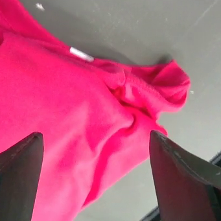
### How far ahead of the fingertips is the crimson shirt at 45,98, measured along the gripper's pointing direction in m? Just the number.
0.041

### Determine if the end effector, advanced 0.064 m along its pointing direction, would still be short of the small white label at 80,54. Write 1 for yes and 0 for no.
1

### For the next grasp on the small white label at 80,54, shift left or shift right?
left

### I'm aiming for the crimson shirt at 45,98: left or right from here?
left

